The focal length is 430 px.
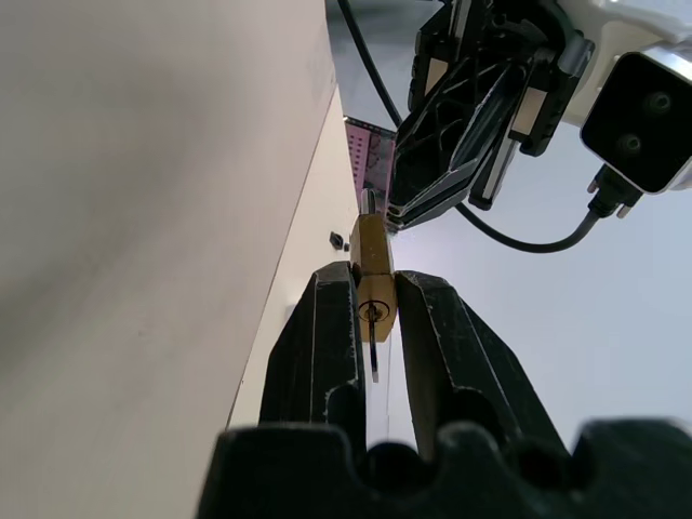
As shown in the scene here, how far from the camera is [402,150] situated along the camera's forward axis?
0.417 feet

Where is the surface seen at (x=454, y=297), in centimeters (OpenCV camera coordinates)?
(2.2, 0.7, 8.0)

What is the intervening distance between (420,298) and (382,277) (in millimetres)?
19

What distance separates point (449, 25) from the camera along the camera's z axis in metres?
0.149

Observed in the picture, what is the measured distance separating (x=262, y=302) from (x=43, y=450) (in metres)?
0.195

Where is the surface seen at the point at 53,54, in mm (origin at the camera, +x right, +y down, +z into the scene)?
(-102, -72, 150)

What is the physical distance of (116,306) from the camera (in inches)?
7.25

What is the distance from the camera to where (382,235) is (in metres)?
0.112

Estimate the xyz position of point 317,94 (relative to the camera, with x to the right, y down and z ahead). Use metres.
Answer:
(-0.025, -0.182, 0.471)

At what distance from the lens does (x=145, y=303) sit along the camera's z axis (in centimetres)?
20.1

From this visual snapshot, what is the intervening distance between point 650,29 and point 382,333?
5.58 inches

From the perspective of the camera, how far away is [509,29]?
0.463ft

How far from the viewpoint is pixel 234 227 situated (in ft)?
0.941

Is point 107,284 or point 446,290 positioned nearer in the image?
point 446,290

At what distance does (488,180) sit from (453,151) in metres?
0.066

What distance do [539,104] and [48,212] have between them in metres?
0.181

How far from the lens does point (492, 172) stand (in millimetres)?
183

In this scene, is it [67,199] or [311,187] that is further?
[311,187]

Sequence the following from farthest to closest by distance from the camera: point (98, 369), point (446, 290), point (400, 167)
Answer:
point (98, 369) > point (400, 167) > point (446, 290)

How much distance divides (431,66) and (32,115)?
5.61 inches

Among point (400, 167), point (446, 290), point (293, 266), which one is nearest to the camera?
point (446, 290)

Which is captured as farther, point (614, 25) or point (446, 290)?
point (614, 25)

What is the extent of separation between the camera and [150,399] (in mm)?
209
